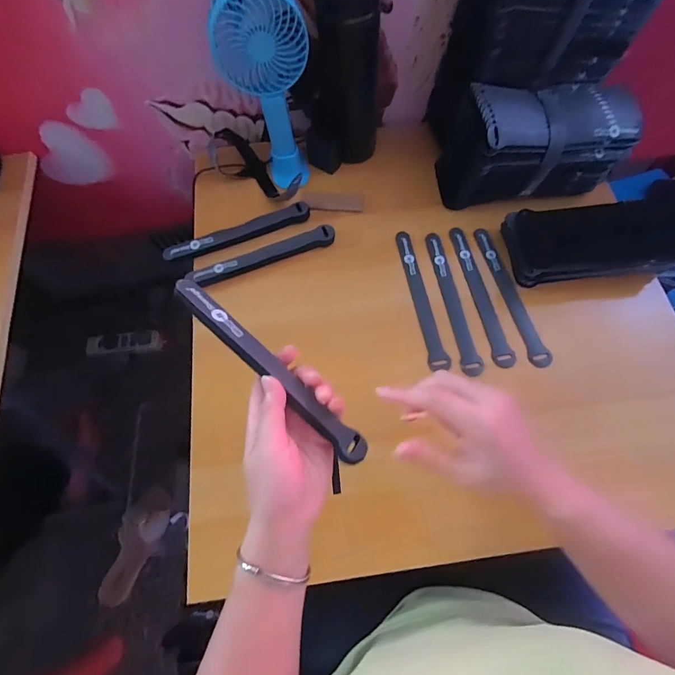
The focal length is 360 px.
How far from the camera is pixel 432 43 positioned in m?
0.516

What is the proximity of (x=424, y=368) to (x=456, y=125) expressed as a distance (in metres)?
0.324

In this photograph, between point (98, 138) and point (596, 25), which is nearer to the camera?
point (596, 25)

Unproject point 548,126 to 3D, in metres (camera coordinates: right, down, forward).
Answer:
(0.259, -0.257, 0.435)

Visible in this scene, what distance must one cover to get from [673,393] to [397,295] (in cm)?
38.2

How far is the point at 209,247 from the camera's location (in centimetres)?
50.4

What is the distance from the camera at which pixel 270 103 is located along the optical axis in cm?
46.9

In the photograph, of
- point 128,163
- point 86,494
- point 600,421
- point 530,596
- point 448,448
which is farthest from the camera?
point 86,494

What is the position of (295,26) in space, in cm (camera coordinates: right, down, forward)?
(-4.6, -34.5, 40.5)

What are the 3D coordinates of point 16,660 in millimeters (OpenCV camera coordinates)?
(-601, 606, 701)

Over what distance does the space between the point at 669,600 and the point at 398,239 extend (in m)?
0.441

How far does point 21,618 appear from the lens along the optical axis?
2.339 ft

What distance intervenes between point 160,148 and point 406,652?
719mm

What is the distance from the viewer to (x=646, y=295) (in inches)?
18.39

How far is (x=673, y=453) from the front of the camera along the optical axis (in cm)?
47.3

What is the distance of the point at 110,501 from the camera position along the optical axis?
0.874m

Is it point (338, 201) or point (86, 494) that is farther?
point (86, 494)

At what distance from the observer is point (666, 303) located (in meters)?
0.447

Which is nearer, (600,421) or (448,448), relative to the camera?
(448,448)

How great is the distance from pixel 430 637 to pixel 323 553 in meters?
0.122

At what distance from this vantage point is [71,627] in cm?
77.6

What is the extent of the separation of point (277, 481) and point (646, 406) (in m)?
0.529

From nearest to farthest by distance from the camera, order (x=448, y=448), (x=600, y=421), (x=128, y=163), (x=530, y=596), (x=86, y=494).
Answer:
(x=448, y=448) < (x=530, y=596) < (x=600, y=421) < (x=128, y=163) < (x=86, y=494)
